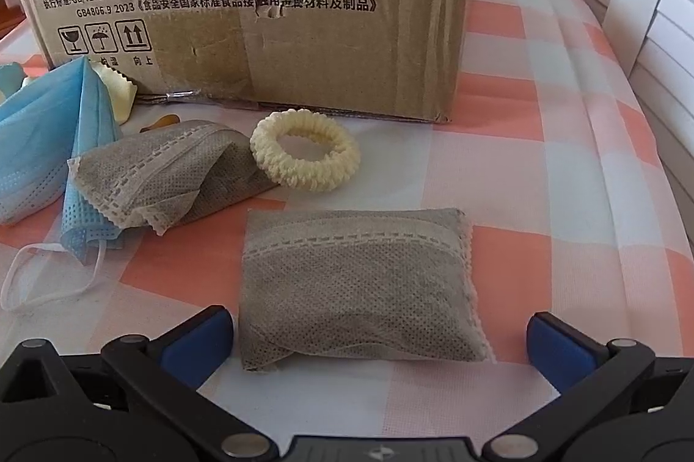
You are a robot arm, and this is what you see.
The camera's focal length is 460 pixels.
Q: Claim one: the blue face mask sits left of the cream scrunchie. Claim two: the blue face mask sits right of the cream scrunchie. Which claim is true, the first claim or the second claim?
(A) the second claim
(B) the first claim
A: B
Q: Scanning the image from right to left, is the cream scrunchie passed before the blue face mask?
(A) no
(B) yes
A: B
